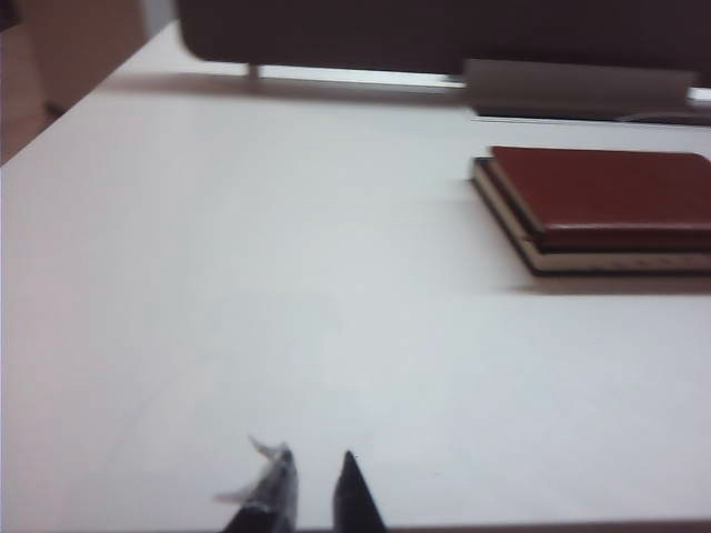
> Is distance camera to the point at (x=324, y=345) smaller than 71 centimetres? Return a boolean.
true
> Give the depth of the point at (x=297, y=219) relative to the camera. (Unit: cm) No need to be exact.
43 centimetres
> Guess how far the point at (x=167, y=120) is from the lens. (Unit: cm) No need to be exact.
60 centimetres
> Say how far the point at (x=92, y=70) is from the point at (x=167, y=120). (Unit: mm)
1982 millimetres
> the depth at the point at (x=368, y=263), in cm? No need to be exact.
39 centimetres
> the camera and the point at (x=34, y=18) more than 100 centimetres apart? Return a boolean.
true
